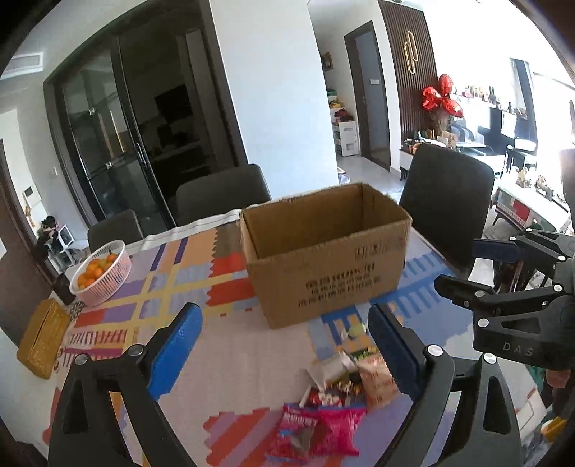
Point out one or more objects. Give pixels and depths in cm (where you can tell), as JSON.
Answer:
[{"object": "open brown cardboard box", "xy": [323, 259], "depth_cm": 26.6}, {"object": "yellow tissue box", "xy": [43, 341]}]

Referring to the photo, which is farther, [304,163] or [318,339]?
[304,163]

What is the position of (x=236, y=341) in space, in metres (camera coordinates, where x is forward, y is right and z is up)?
(0.334, -0.079, -0.160)

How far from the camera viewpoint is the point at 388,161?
2.681 metres

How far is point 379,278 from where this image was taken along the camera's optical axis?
0.313 meters

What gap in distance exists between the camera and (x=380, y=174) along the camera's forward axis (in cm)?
259.3

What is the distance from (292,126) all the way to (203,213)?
856 millimetres

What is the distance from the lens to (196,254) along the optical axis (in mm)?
564

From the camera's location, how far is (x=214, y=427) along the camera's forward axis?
0.705 ft

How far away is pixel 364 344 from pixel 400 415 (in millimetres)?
125

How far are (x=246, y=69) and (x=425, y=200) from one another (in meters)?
1.199

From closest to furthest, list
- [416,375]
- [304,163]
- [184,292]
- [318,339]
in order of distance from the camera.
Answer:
[416,375], [318,339], [184,292], [304,163]

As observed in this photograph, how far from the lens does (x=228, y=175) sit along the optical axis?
0.800 metres

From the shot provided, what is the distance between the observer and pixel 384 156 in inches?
116.21

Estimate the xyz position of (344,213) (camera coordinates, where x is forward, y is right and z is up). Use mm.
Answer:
(401, 111, 58)

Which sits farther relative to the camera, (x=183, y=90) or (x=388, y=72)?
(x=388, y=72)

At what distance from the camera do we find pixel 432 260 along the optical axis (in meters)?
0.380

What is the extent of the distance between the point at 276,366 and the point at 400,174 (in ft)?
8.955
